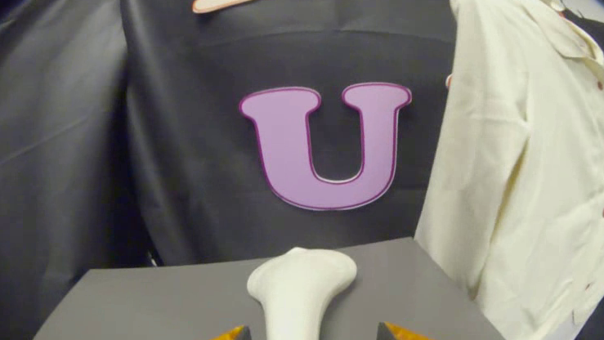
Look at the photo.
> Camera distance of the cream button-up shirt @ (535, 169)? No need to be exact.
0.17 meters.
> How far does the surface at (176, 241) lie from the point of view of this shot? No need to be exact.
0.47 meters.
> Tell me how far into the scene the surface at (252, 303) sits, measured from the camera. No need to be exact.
0.25 meters.
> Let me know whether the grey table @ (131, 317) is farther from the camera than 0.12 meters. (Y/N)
Y.
